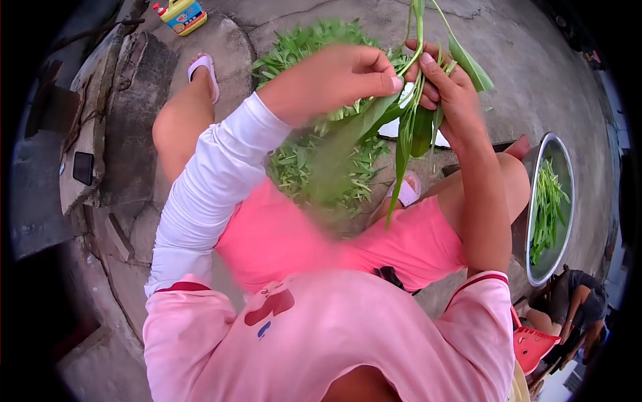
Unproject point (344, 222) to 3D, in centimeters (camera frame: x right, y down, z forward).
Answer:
(7.1, 6.5, 63.7)

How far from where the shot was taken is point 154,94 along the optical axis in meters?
0.44

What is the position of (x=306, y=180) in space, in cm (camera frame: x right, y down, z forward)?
(-4.8, -6.4, 61.2)

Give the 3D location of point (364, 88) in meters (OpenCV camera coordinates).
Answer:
(0.032, -0.087, 0.138)

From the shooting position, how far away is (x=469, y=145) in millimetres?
173

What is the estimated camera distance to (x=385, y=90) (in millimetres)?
147

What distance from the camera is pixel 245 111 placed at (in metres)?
0.14

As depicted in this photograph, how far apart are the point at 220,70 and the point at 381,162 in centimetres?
61.6

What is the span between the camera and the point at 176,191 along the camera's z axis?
6.69 inches

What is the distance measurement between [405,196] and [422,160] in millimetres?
161

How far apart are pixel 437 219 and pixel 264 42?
0.76 m

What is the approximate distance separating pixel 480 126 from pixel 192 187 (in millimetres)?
292

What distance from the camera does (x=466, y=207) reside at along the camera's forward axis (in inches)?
9.29

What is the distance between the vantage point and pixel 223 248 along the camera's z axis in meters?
0.29

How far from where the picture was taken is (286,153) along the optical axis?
0.61 meters

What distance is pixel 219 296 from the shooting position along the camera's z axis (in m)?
0.18
